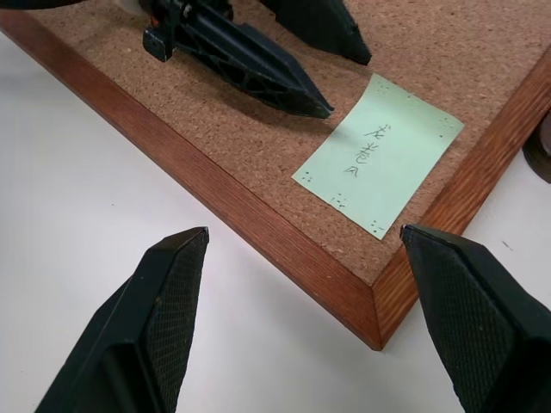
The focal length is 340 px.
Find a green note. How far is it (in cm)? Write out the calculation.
Position in the image: (370, 167)
Edge pixels: (340, 123), (421, 182)
Size in the image = sqrt((421 - 340)^2 + (182 - 123)^2) = 100 px
True size: about 4.9 cm
Depth = focal length * true size / size in the image = 340 * 4.9 / 100 = 16.7 cm
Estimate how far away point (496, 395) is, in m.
0.063
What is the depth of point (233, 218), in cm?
15.6
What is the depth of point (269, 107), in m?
0.180
